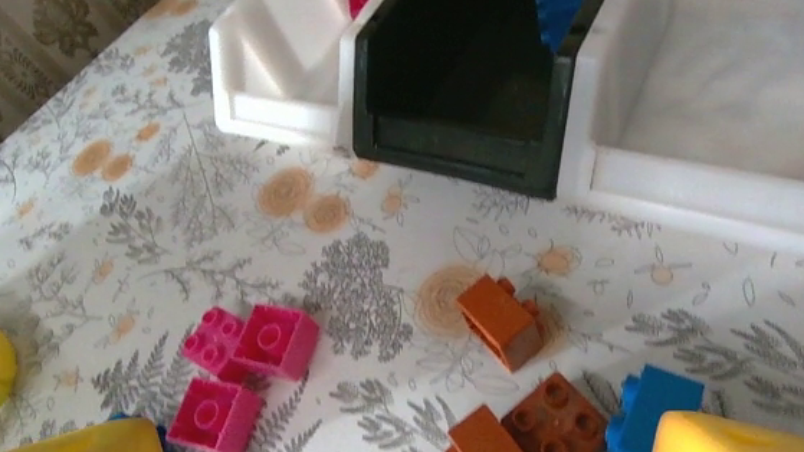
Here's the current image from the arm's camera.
Input: Please say whether the pink bricks near (246, 367) appears left or right of the brown brick near (501, 321) in the photo.
(1) right
(2) left
Output: (2) left
Input: Robot gripper fingers open to 5 cm: is the brown brick near (501, 321) narrow enough to fit between them?
(1) Yes
(2) No
Output: (1) Yes
